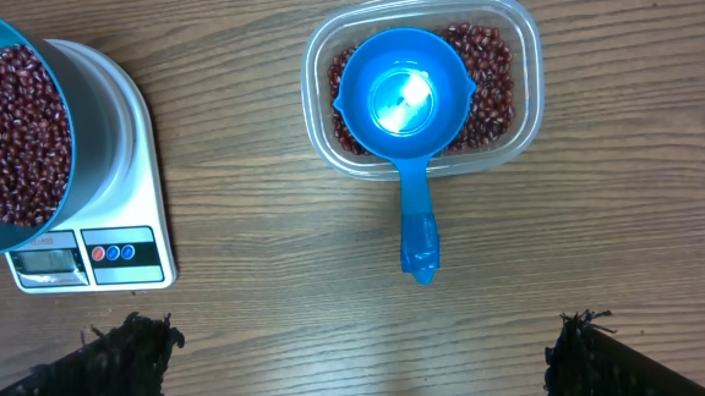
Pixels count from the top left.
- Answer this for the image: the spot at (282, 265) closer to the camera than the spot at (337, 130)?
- no
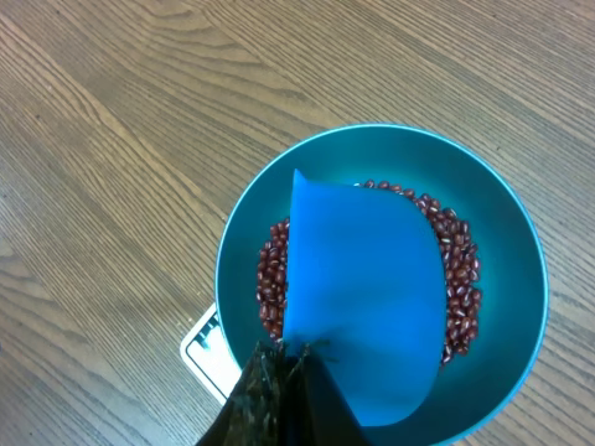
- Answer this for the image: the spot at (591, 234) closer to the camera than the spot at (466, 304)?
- no
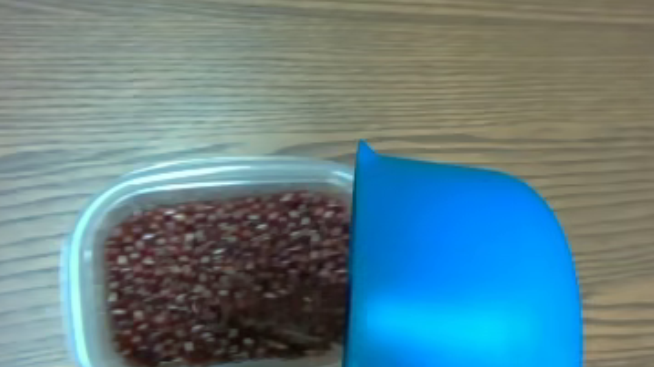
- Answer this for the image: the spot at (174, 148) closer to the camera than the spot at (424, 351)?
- no
